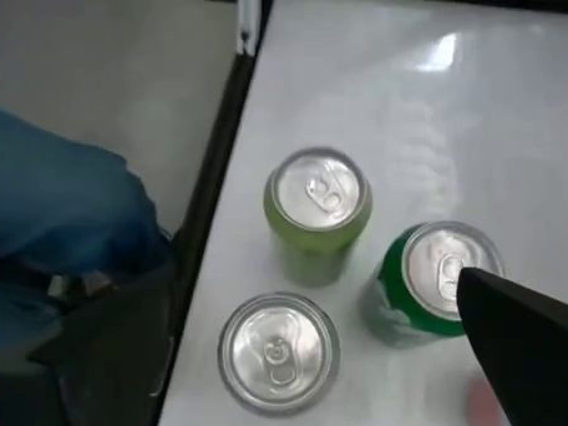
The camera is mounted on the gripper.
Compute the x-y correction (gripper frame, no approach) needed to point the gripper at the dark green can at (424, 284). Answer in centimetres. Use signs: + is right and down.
(6.4, 4.8)
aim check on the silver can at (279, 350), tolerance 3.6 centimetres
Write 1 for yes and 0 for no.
0
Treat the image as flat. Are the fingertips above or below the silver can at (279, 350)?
above
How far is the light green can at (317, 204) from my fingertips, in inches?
5.1
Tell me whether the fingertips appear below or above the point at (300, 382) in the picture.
above
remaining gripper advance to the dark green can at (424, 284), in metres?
0.092
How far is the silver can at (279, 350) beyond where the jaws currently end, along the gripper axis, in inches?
2.9
